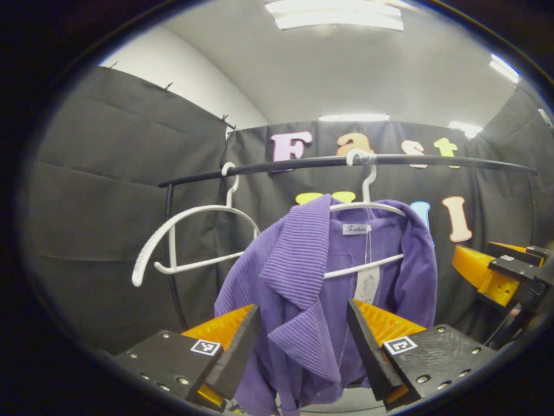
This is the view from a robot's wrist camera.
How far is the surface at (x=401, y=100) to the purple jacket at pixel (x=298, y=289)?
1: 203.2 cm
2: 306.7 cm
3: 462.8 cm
2: 306.7 cm
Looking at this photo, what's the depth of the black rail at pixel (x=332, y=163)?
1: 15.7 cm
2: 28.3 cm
2: 28.3 cm
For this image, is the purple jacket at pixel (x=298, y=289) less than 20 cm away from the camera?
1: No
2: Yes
2: Yes
